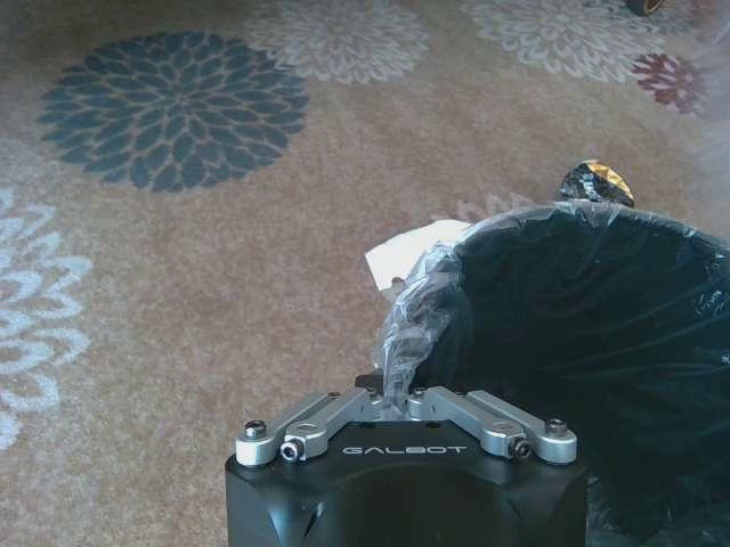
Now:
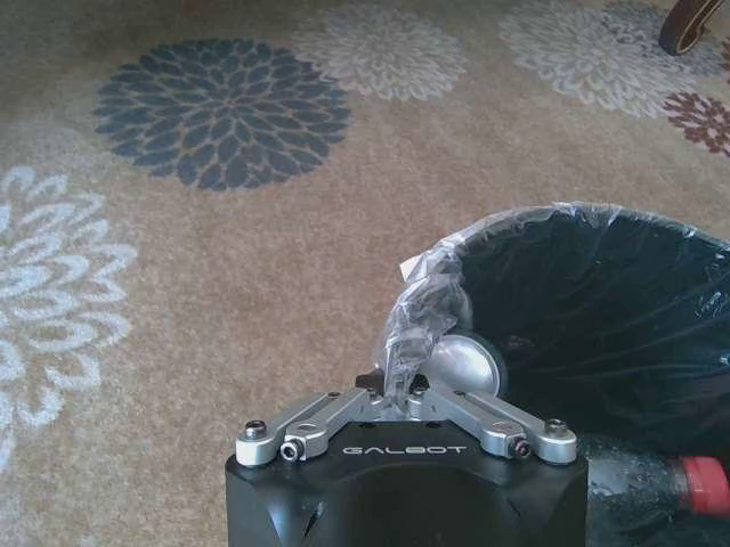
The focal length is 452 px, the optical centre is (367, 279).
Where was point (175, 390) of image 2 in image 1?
[137, 402]
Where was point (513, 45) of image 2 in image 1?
[476, 16]
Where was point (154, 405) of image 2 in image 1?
[117, 420]
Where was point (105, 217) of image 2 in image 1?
[56, 228]
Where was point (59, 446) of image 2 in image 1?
[19, 471]
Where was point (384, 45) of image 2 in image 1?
[342, 26]
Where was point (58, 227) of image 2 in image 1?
[7, 243]
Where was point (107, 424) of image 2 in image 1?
[68, 444]
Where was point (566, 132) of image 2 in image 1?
[533, 104]
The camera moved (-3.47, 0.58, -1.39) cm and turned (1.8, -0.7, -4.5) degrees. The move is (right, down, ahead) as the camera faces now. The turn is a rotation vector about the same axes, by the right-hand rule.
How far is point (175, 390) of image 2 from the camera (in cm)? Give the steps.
Match in image 1: (137, 402)
Lens distortion: small
With the camera's turn undone = (137, 402) rotated by (-1.8, 0.7, 4.5) degrees = (133, 398)
Shift in x = 133 - 175 = -42 px
Pixels from centre = 133 - 367 = -234 px
Depth = (focal length * move right - pixels from centre * move ahead) / shift = (452 * (-3.47) - (-234) * (-1.39)) / (-42) = (-1568.44 - 325.26) / (-42) = -1893.7 / (-42) = 45.1 cm
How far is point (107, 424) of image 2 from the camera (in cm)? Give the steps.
Match in image 1: (68, 444)
Lens distortion: small
With the camera's turn undone = (68, 444) rotated by (-1.8, 0.7, 4.5) degrees = (60, 435)
Shift in x = 60 - 107 = -47 px
Pixels from centre = 60 - 367 = -307 px
Depth = (focal length * move right - pixels from centre * move ahead) / shift = (452 * (-3.47) - (-307) * (-1.39)) / (-47) = (-1568.44 - 426.73) / (-47) = -1995.17 / (-47) = 42.5 cm
